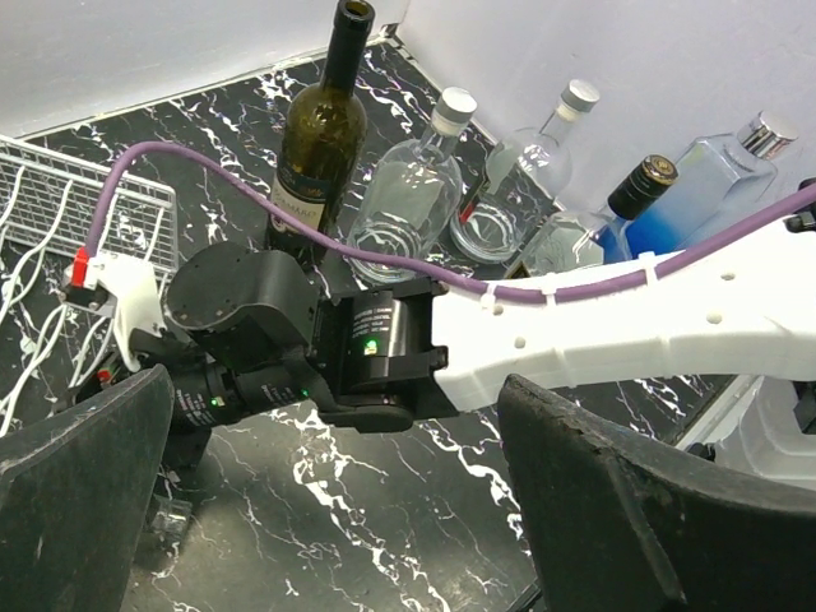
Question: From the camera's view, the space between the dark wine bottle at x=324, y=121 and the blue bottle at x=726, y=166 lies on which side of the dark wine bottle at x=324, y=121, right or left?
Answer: Right

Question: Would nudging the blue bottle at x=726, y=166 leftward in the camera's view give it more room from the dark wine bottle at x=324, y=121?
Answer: No

